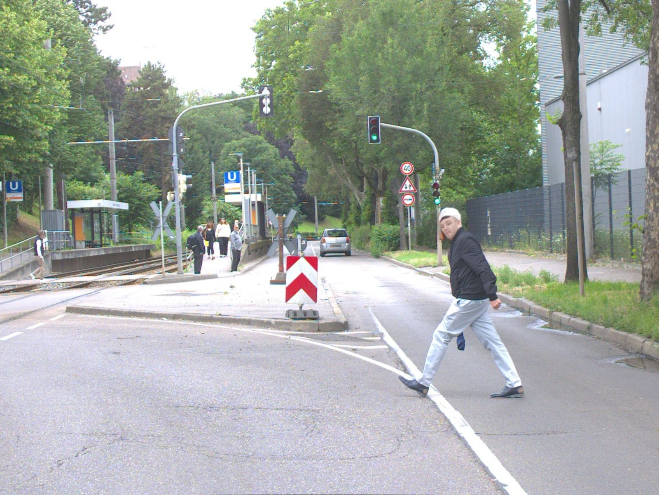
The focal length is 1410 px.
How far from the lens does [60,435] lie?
1036 centimetres

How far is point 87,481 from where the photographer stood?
28.1 ft

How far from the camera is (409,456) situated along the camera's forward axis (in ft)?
31.8

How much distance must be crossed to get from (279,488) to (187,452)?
140 centimetres

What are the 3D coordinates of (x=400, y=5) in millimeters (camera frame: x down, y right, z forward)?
(-11509, 3394, 67629)

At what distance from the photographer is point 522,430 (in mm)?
11039

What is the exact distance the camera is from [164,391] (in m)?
13.4

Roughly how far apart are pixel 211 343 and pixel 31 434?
8.58m

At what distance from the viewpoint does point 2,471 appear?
8.84 meters

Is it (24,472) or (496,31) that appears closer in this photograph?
(24,472)

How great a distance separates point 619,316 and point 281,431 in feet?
34.1

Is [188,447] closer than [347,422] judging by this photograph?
Yes

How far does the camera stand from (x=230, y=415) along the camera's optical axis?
38.1 ft

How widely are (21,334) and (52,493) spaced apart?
1340 centimetres

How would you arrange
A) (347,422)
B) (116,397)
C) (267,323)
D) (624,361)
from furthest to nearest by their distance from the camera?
(267,323)
(624,361)
(116,397)
(347,422)

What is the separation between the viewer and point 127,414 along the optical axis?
11518 mm

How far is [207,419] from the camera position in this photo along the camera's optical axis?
1127 cm

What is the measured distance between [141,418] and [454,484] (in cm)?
356

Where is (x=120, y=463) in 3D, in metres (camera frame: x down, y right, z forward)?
(1.39, -1.35, 9.14)

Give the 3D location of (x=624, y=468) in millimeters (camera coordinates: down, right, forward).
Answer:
(1427, 1917, 9215)

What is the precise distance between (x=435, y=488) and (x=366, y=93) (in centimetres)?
5834

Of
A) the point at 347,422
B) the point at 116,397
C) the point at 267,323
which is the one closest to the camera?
the point at 347,422

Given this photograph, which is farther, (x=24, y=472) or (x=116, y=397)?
(x=116, y=397)
